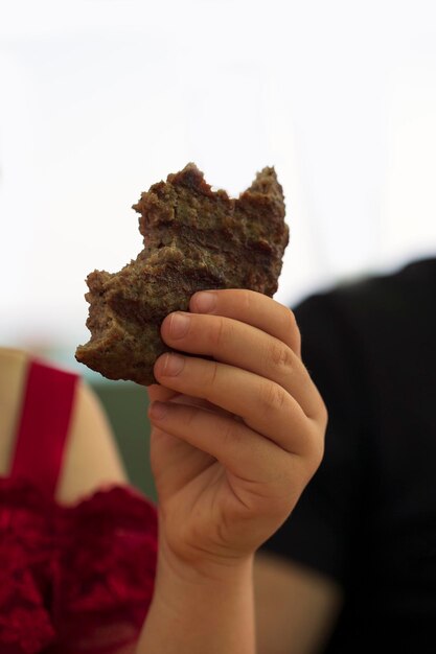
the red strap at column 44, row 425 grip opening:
0.023 m
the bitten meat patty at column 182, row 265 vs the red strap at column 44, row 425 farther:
the red strap
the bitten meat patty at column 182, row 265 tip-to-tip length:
0.090 m
